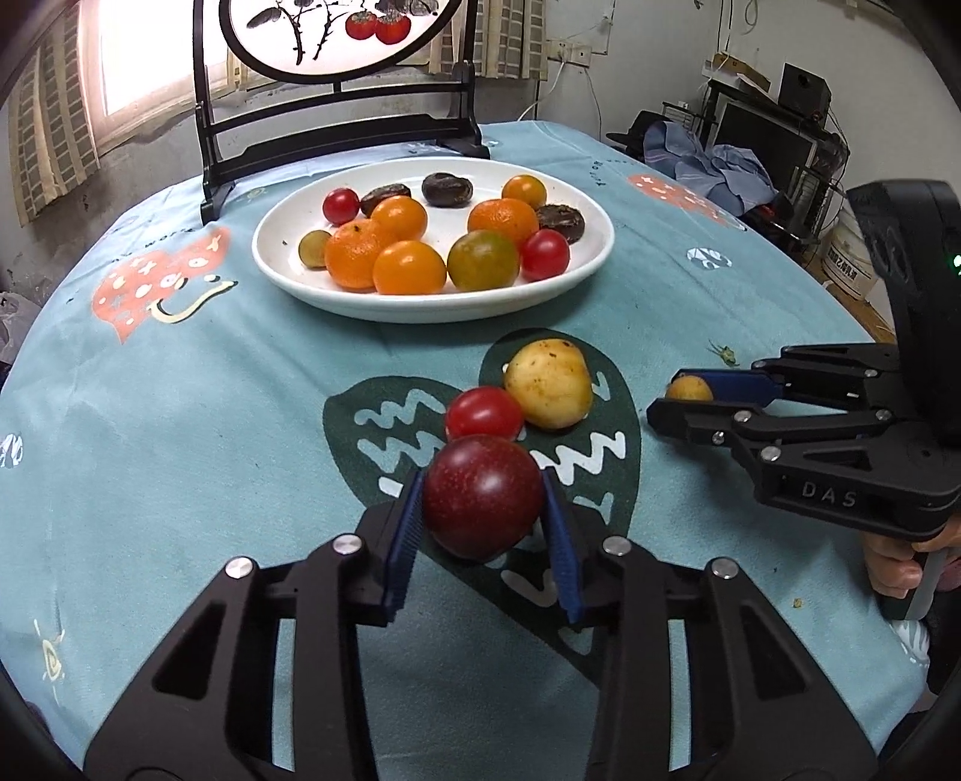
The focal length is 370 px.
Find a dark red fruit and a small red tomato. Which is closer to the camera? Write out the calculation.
Dark red fruit: pixel (482, 483), depth ≈ 9.9 cm
Small red tomato: pixel (482, 410), depth ≈ 13.9 cm
Depths: 9.9 < 13.9
Answer: dark red fruit
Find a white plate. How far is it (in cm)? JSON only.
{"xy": [298, 215], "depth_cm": 25.4}
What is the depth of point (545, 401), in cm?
14.3
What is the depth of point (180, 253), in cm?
24.2
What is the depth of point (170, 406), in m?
0.14
